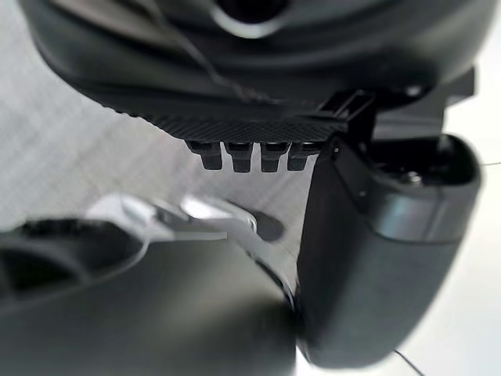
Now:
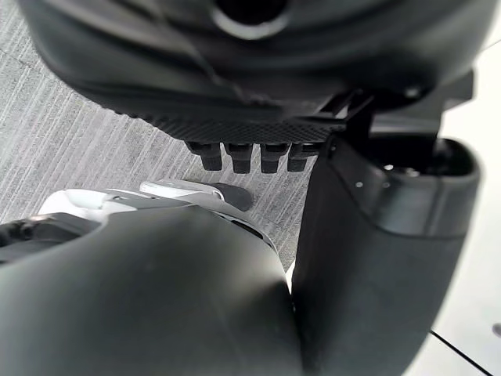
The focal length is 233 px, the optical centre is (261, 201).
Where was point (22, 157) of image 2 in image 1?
[67, 146]
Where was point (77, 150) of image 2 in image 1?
[126, 152]
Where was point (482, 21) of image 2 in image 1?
on the gripper
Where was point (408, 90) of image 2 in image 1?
on the gripper
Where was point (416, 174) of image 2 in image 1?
on the gripper
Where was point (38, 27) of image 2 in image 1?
on the gripper
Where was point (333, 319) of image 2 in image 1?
on the gripper
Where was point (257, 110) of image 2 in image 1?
on the gripper
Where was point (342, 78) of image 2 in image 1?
on the gripper
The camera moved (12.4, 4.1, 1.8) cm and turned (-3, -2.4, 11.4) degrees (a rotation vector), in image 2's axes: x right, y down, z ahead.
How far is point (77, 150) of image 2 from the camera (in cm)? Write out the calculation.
In image 1: (126, 152)
Lens distortion: small
Corrected for the turn = (126, 152) rotated by (3, 2.4, -11.4) degrees = (129, 167)
Parallax in x = 129 − 77 = 52 px
Pixels from centre = 129 − 261 = -132 px
Depth = (focal length × move right − pixels from centre × move ahead) / parallax = (233 × 12.4 − (-132) × 1.8) / 52 = (2889.2 − (-237.6)) / 52 = 3126.8 / 52 = 60.1 cm
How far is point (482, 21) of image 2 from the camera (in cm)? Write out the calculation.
In image 1: it moves with the camera, so can't triangulate
Depth ≈ 4.0 cm
